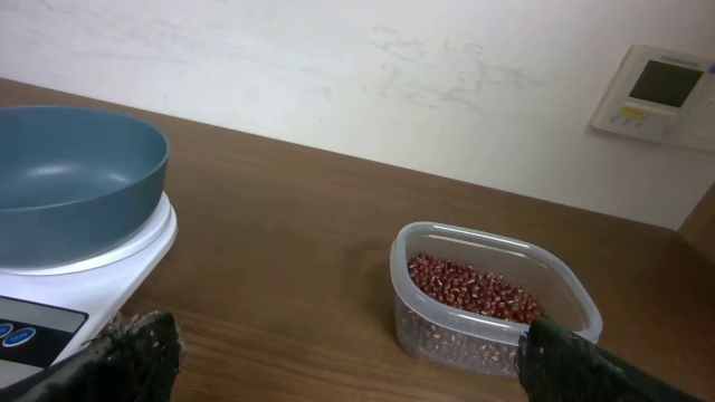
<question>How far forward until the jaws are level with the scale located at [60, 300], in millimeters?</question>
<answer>124 millimeters</answer>
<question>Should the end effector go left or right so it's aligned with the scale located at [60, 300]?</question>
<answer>left</answer>
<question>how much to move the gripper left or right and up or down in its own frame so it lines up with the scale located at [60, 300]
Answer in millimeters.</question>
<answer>left 204 millimeters and down 96 millimeters</answer>
